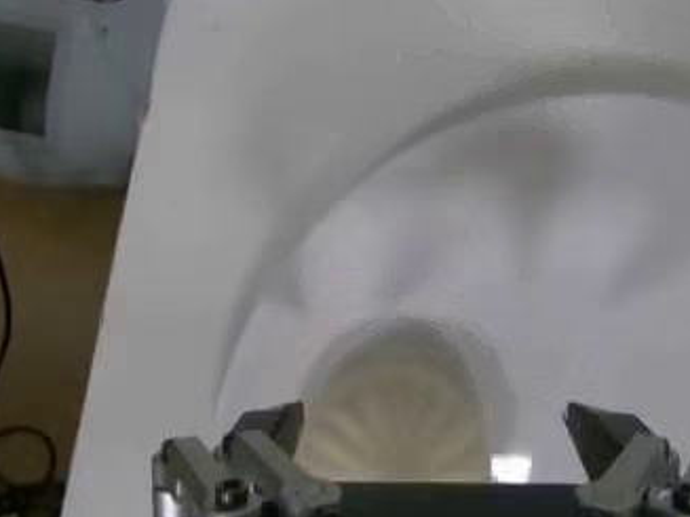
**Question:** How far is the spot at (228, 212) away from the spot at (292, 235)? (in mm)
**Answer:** 29 mm

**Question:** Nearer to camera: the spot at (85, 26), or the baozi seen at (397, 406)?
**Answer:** the baozi seen at (397, 406)

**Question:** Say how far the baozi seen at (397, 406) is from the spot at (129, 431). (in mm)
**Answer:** 123 mm

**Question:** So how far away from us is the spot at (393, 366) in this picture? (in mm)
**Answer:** 268 mm

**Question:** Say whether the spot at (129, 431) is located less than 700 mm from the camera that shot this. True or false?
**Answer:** true

